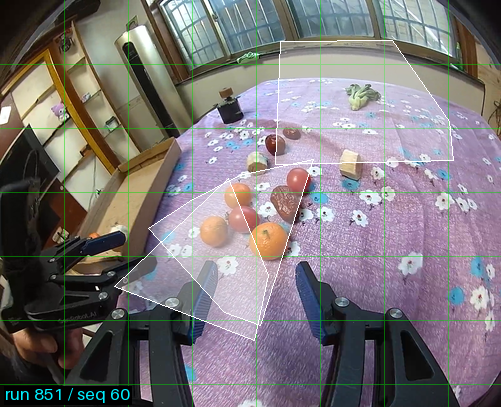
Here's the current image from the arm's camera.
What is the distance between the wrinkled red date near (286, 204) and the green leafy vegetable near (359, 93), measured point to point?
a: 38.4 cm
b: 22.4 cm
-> a
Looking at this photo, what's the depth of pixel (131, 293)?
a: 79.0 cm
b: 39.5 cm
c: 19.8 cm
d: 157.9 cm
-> c
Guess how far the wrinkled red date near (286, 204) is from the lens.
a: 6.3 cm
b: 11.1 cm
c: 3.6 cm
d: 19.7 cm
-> d
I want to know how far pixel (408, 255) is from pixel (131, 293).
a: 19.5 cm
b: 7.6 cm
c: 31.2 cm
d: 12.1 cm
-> c
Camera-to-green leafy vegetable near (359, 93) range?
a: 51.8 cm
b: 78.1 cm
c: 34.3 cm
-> c
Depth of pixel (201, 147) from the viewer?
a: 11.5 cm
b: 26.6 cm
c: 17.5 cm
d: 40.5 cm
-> d
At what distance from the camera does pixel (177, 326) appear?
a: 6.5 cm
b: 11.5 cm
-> a
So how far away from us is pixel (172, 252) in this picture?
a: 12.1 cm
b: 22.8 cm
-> b
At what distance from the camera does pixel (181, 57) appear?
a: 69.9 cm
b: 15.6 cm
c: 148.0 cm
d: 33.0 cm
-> c
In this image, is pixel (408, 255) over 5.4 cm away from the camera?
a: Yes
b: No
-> a
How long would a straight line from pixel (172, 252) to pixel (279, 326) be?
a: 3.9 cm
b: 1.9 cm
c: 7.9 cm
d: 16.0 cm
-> d
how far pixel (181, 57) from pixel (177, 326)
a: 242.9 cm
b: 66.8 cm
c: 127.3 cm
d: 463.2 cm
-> a
